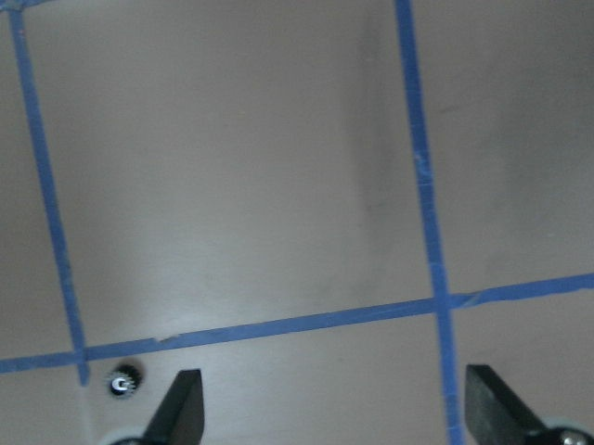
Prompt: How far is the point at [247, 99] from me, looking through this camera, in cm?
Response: 27 cm

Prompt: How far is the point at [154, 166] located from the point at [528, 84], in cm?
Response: 24 cm

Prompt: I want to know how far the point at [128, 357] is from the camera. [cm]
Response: 30 cm

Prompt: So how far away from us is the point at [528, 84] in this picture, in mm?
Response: 259 mm

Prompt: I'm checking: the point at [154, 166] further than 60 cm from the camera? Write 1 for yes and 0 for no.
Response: 0

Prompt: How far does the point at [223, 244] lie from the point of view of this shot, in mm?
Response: 284 mm

